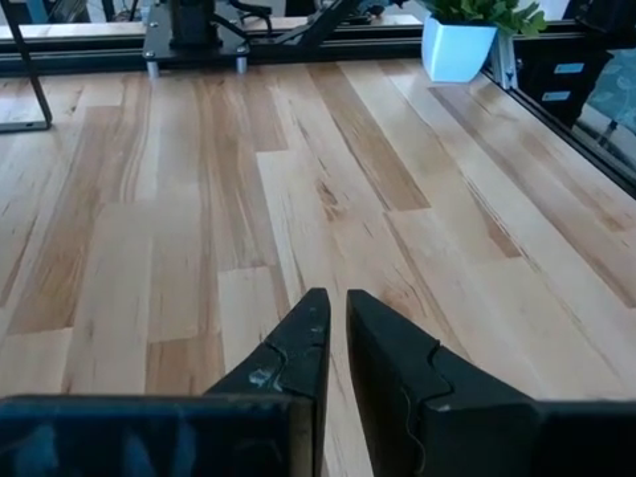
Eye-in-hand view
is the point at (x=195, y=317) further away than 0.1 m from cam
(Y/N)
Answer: Y.
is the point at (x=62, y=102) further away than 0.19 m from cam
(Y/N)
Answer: Y.
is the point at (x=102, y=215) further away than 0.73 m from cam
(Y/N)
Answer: N.
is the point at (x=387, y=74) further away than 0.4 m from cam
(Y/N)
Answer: Y.
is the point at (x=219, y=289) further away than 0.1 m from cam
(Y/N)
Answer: Y.
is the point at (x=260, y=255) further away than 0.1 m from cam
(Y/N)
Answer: Y.
